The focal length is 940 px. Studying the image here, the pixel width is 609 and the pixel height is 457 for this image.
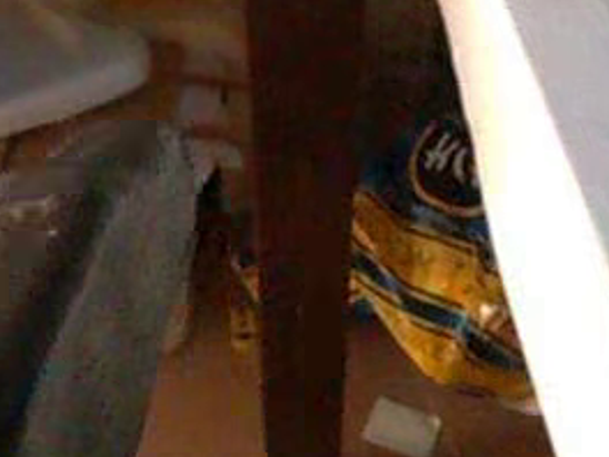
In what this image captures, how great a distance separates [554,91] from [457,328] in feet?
2.18

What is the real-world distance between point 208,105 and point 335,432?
318 millimetres

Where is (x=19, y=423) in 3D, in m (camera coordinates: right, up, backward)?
(-0.018, -0.012, -0.064)

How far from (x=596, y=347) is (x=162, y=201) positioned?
0.08m

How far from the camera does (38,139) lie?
2.879 feet

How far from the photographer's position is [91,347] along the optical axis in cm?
7.4

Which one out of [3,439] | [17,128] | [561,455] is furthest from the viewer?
[17,128]

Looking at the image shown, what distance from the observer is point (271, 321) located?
654 millimetres

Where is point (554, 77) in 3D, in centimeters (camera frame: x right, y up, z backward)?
(5.2, 3.1, -19.1)

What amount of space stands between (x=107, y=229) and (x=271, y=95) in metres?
0.43

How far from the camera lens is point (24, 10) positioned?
95.2 centimetres

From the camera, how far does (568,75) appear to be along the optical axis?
192 mm

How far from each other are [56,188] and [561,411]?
10.6 centimetres

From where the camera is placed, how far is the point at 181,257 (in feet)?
0.34

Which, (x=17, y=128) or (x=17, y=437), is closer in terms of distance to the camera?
(x=17, y=437)

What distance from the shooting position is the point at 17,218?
0.249ft

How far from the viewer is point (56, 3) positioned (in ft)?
3.15

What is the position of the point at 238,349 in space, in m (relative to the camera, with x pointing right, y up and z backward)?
(-0.069, -0.128, -1.040)

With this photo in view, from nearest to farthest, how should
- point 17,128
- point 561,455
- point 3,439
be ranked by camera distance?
point 3,439, point 561,455, point 17,128

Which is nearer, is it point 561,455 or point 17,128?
point 561,455

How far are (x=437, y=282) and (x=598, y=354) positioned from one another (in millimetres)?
707

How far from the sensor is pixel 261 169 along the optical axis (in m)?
0.55
